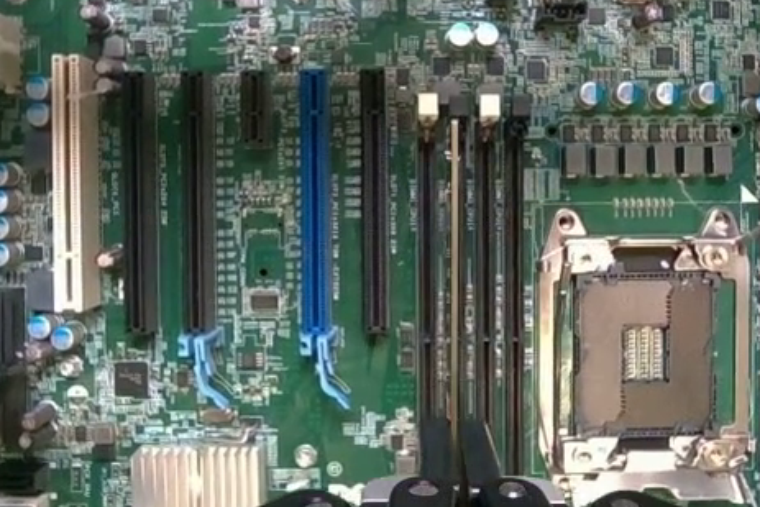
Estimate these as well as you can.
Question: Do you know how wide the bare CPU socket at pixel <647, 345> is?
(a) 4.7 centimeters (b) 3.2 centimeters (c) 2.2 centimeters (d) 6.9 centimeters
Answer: a

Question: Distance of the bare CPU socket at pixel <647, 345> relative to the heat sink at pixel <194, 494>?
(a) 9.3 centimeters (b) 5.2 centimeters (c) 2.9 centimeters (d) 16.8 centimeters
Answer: d

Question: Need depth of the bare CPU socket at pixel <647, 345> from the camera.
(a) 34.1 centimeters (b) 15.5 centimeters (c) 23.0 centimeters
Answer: c

